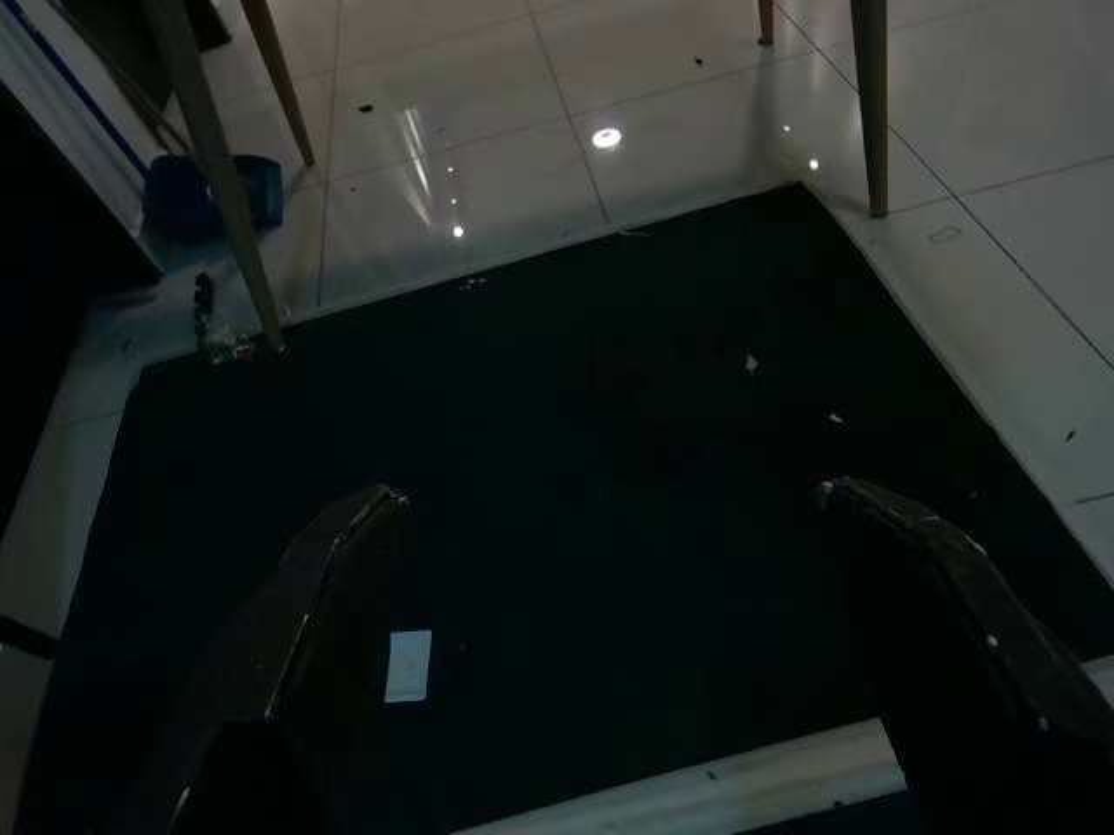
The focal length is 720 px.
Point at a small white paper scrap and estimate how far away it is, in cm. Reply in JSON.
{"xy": [408, 670], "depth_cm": 86.2}
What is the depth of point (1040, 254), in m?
1.051
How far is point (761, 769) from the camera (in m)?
0.728
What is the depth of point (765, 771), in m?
0.727
